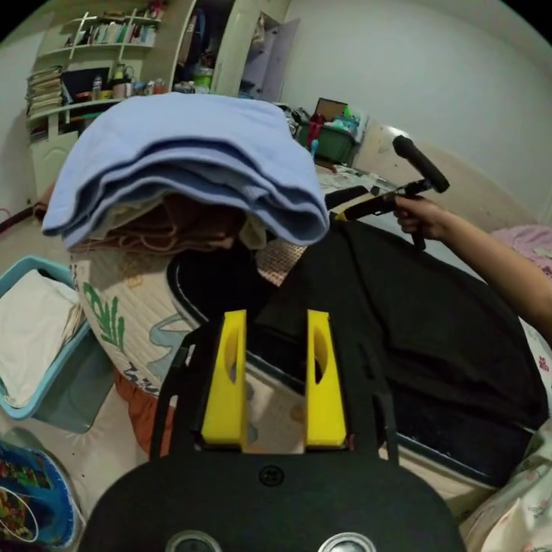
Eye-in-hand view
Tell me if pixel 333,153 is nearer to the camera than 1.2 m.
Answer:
no
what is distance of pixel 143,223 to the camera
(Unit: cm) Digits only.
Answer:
18.4
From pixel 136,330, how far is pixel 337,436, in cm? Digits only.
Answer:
25.7
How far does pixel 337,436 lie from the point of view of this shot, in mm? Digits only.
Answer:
54
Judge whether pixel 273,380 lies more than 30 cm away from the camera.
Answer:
no
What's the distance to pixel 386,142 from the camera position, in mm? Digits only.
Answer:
1851
